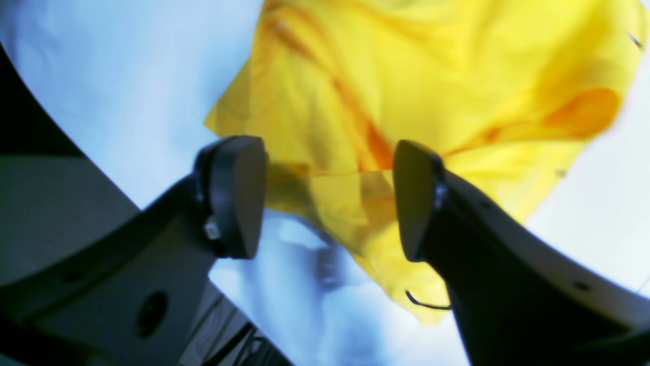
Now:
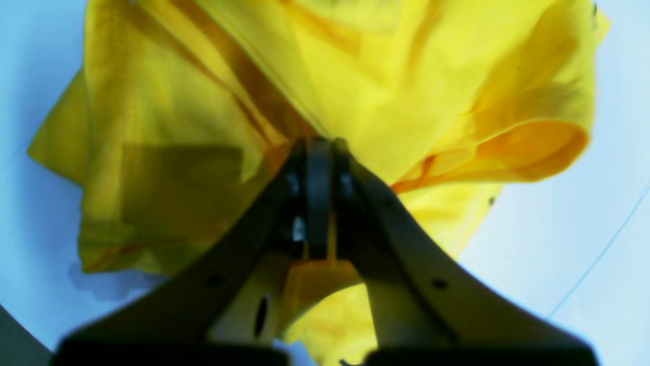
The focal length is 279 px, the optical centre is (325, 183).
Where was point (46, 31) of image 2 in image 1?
[213, 43]
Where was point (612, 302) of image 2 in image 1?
out of view
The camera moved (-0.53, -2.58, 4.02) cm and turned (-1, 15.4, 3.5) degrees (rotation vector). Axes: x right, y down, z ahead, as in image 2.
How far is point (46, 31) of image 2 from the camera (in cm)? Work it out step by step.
Same point in image 1: (213, 43)
Lens distortion: too large to triangulate
Depth by eye ≈ 13.0 cm
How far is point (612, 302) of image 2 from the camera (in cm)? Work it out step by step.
Same point in image 1: out of view, so can't triangulate
Depth by eye ≈ 20.7 cm
